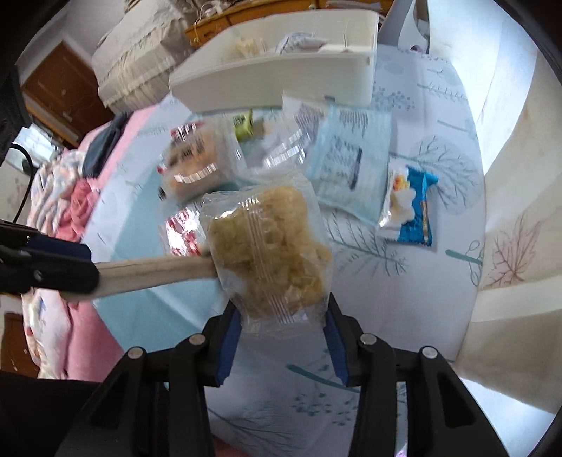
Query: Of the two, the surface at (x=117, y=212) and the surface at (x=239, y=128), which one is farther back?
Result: The surface at (x=117, y=212).
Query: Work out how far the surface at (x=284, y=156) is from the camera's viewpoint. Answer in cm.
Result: 17.7cm.
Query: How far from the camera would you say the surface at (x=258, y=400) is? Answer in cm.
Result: 15.6cm.
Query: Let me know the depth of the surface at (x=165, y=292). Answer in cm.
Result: 21.7cm.
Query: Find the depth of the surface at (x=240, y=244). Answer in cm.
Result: 10.4cm.
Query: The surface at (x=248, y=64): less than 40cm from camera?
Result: Yep.
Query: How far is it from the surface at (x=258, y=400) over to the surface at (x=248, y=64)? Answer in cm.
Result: 34.5cm.
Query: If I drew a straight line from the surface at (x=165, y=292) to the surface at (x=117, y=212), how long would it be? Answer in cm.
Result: 21.5cm.
